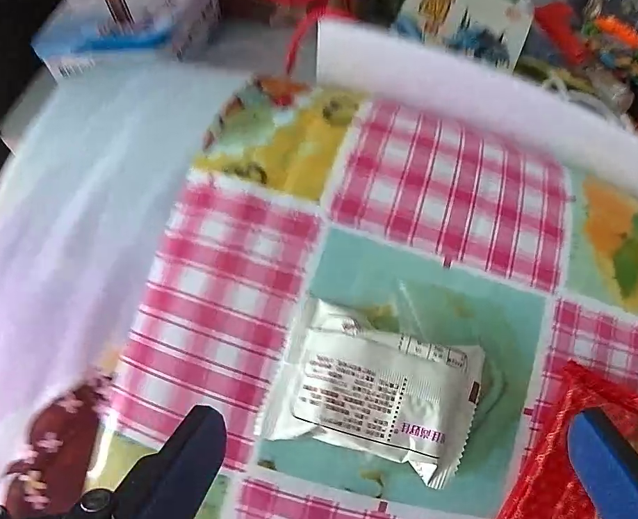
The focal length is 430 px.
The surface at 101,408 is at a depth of 17.7 centimetres.
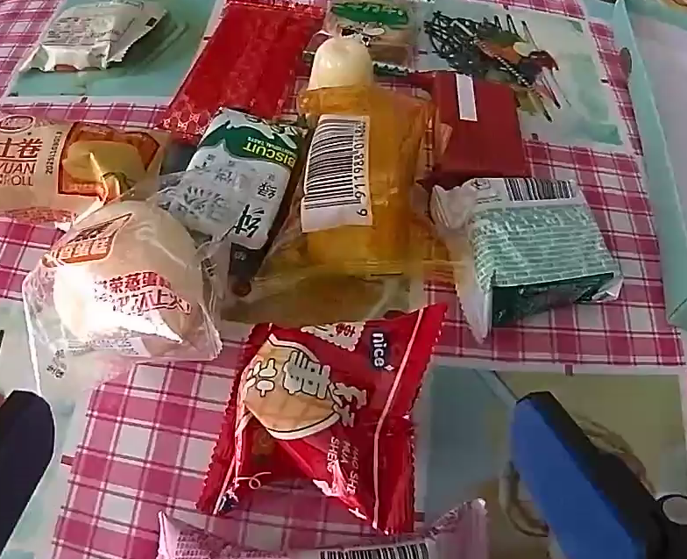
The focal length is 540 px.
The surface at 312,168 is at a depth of 19.2 centimetres.
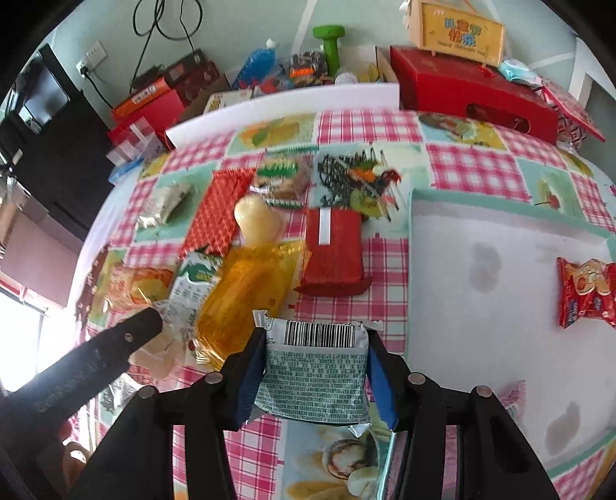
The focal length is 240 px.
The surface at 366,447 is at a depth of 12.7 centimetres.
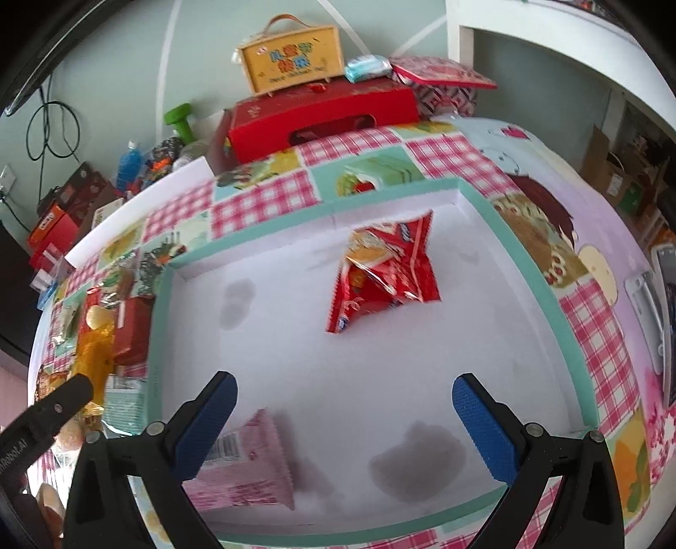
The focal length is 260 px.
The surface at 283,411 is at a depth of 15.6 centimetres.
